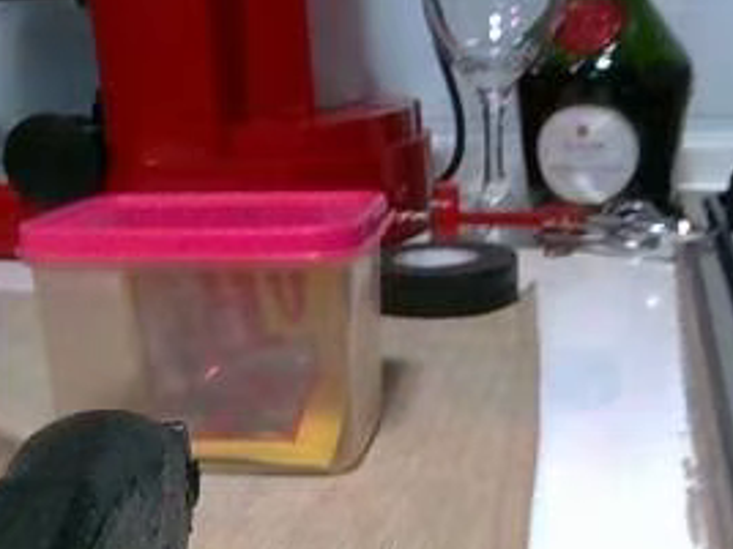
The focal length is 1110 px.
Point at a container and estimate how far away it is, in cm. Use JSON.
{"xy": [220, 312], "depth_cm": 30.6}
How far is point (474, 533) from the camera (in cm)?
26.1
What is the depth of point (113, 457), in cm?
8.4
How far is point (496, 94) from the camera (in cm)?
64.9
